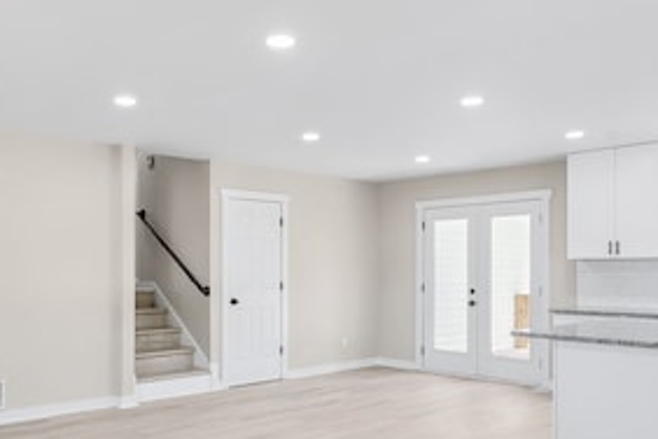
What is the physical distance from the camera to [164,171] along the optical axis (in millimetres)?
8281

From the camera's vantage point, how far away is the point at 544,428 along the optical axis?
18.3 ft

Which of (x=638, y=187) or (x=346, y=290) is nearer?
(x=638, y=187)

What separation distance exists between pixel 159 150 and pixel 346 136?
2066 mm

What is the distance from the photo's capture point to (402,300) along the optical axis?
29.9ft

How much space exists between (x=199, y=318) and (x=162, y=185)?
184cm

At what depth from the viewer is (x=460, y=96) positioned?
193 inches

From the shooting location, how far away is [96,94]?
4657 mm

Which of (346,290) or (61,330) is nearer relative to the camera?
(61,330)

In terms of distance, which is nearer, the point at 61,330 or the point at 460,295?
the point at 61,330

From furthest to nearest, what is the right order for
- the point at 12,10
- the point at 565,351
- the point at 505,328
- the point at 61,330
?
1. the point at 505,328
2. the point at 61,330
3. the point at 565,351
4. the point at 12,10

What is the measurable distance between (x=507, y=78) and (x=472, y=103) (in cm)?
65

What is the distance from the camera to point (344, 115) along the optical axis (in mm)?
5406

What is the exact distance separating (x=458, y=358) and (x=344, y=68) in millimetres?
5258

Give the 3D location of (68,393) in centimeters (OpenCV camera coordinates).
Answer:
(-245, 164, 601)

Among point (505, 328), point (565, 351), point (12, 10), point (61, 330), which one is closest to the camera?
point (12, 10)

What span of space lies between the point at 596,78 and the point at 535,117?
1.06m

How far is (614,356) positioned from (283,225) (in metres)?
4.85

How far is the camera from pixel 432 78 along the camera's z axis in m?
4.43

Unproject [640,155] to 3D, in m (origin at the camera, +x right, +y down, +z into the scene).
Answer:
(2.95, -0.58, 6.67)

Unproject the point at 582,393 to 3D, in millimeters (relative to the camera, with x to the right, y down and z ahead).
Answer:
(1504, 1055, 4044)

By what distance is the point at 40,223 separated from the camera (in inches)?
234

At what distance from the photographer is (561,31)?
3629 mm
